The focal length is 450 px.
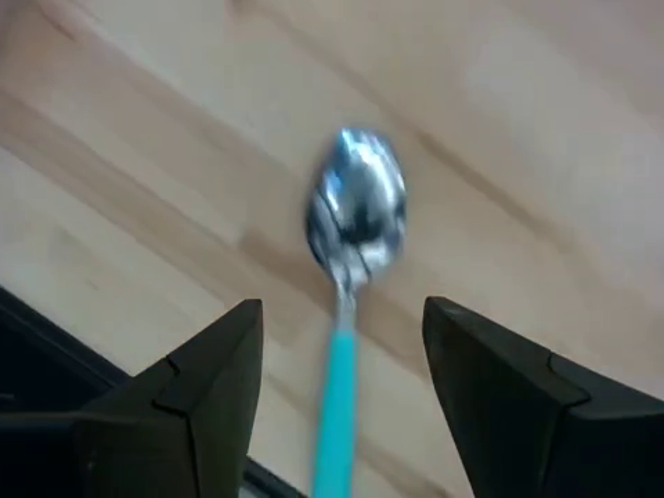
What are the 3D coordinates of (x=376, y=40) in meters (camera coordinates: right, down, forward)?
(0.016, -0.075, 0.164)

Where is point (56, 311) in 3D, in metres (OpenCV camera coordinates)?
(-0.145, 0.033, 0.229)

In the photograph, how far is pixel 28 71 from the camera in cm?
18.7

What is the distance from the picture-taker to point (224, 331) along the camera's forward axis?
86mm

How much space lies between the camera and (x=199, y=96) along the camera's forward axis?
180mm

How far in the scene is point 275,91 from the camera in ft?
0.576

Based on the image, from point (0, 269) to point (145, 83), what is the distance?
13.1 cm

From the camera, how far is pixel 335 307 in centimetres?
20.3

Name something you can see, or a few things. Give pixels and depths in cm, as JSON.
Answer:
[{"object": "teal-handled metal spoon", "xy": [346, 270], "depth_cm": 18.7}]

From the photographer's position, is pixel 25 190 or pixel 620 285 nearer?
pixel 620 285

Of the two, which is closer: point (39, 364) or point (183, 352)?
point (183, 352)

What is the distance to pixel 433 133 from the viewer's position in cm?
17.2

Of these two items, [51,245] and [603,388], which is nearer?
[603,388]

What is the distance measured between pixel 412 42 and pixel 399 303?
0.104m

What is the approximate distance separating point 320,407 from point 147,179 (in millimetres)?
135

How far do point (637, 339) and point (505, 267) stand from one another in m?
0.061

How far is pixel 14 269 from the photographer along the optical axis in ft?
0.735

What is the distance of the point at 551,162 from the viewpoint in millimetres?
170
